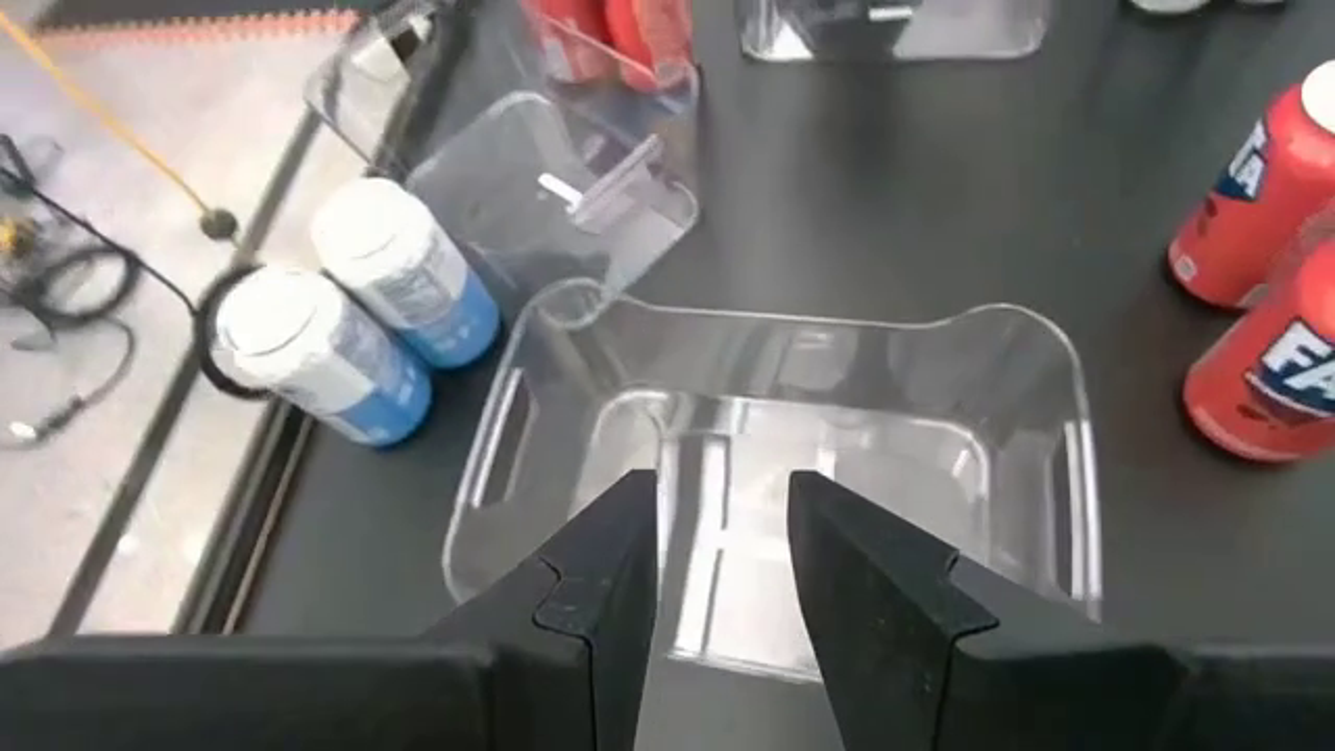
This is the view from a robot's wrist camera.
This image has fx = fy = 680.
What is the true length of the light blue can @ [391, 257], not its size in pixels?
12.8 cm

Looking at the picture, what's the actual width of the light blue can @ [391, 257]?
5.9 cm

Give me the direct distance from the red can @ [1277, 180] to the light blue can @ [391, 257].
43.8 cm

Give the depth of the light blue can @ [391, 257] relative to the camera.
36.4 cm

